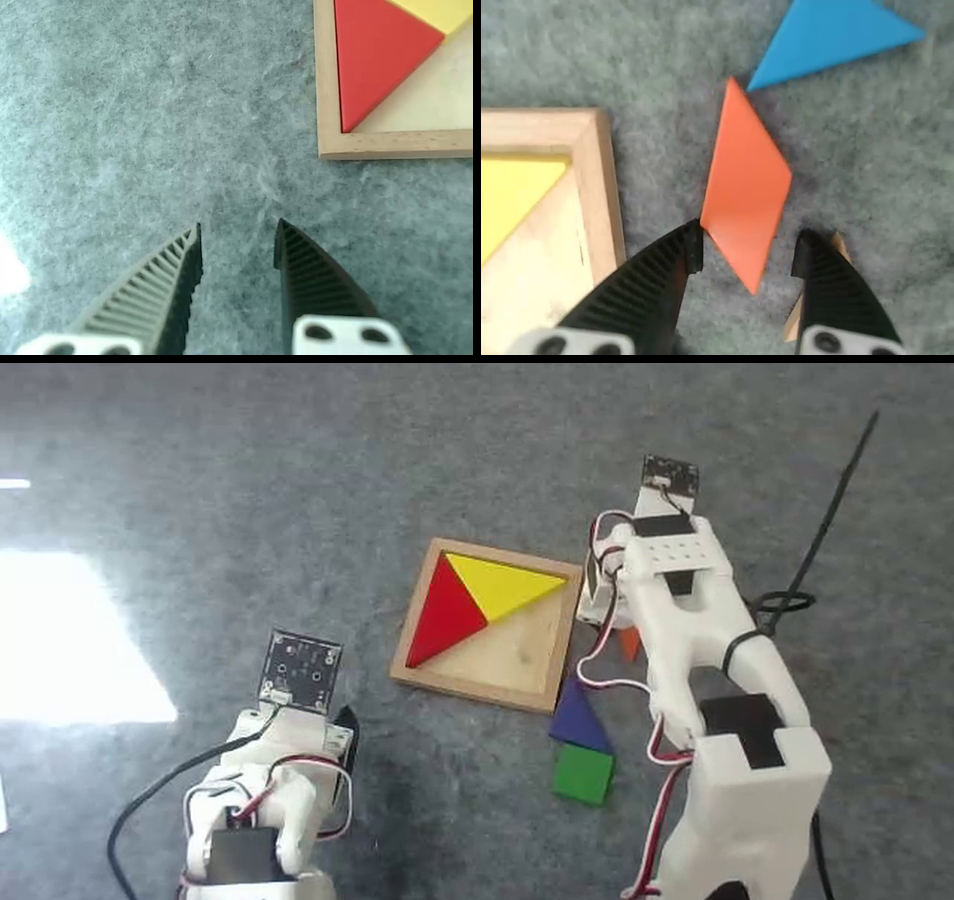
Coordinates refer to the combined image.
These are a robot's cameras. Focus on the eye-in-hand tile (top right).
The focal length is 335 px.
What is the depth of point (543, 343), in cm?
7.1
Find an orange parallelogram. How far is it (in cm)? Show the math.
Position in the image: (746, 184)
Opposite edges: (708, 178), (787, 194)
Span in the image = sqrt((787 - 708)^2 + (194 - 178)^2) = 81 px
Physical span: about 2.6 cm
Distance from the camera = focal length * physical span / span in the image = 335 * 2.6 / 81 = 10.8 cm
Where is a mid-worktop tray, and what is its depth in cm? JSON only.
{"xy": [600, 184], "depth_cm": 10.8}
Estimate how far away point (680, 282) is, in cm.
10.5
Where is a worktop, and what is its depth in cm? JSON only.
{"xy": [866, 148], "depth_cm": 10.8}
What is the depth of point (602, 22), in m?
0.101
